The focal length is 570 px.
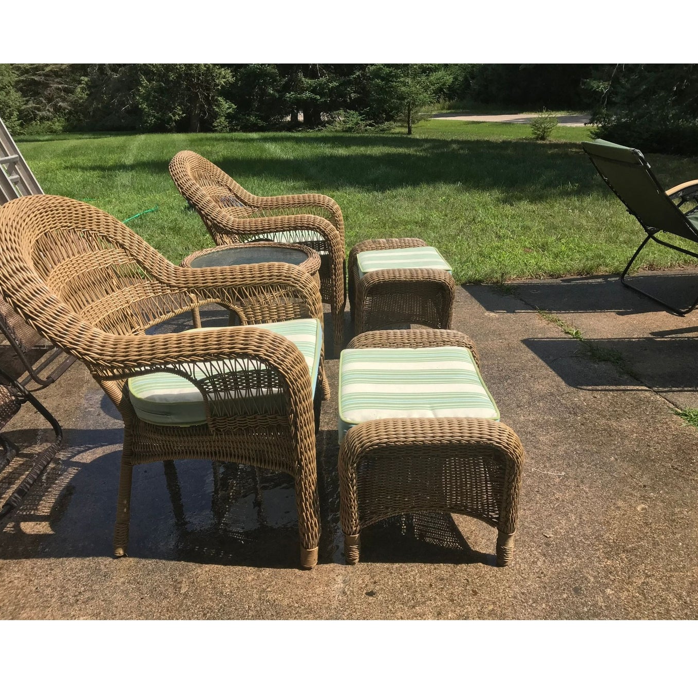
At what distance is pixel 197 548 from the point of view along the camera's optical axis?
2.07 meters

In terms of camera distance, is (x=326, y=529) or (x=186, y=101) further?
(x=186, y=101)

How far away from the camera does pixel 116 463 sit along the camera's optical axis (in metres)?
2.60

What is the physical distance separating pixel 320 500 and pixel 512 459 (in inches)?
33.9

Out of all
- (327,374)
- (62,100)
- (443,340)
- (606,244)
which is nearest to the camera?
(443,340)

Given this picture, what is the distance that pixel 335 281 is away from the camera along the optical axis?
351 cm

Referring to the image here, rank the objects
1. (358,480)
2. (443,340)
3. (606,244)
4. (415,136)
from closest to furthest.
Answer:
(358,480), (443,340), (606,244), (415,136)

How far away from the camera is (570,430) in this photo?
2.67 metres

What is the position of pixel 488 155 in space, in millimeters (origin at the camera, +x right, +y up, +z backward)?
(2659, 3689, -10909)

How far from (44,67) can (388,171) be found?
13629 millimetres

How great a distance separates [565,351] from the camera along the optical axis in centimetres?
345

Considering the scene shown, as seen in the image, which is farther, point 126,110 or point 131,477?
point 126,110

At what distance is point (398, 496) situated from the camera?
75.5 inches

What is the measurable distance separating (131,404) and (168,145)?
15322 mm

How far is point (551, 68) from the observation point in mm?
19747

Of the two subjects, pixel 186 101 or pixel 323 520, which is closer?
pixel 323 520

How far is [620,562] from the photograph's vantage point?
6.41 ft

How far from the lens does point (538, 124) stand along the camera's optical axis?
539 inches

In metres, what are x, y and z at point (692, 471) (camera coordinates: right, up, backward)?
(1.41, -0.51, -2.37)

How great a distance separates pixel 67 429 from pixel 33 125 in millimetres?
20324

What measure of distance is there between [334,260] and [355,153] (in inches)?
371

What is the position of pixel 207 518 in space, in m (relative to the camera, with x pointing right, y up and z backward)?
(-0.55, -0.65, -2.22)

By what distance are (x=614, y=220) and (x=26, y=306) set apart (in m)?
6.12
